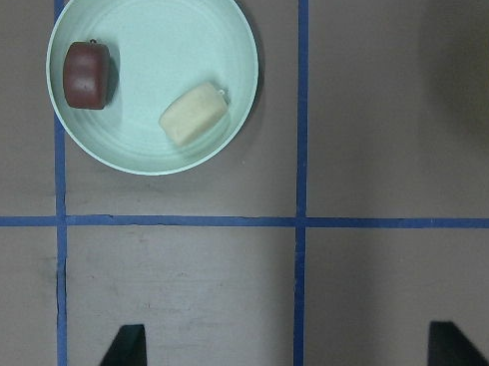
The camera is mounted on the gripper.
Operator: Test item: indicate whether the pale green plate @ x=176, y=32 is located left or right of the gripper. Return JSON.
Robot: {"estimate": "left"}
Operator: Looking at this wrist-camera photo, should the end effector go up or down to be pointed right at the pale green plate? Return JSON.
Robot: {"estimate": "up"}
Operator: How far ahead of the fingertips, along the approach axis, is the pale green plate in cm? Return JSON.
Robot: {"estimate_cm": 30.9}
